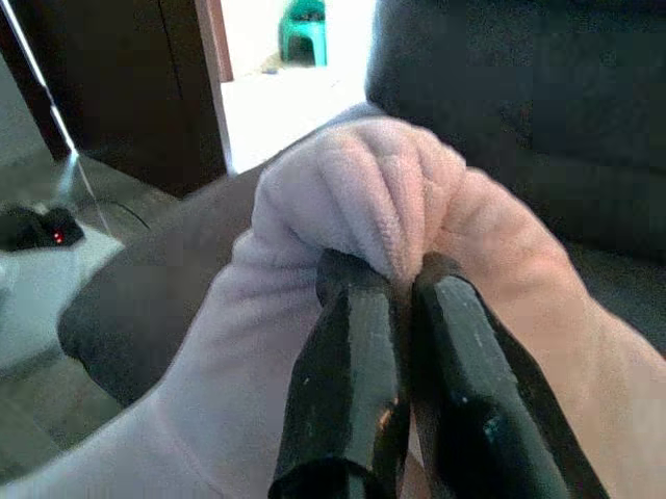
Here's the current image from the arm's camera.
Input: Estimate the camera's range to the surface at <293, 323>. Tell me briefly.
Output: Roughly 4.6 in.
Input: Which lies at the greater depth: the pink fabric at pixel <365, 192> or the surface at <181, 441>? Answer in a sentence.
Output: The surface at <181, 441> is farther.
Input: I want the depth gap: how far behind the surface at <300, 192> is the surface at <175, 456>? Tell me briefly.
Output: Just about 1.3 in.
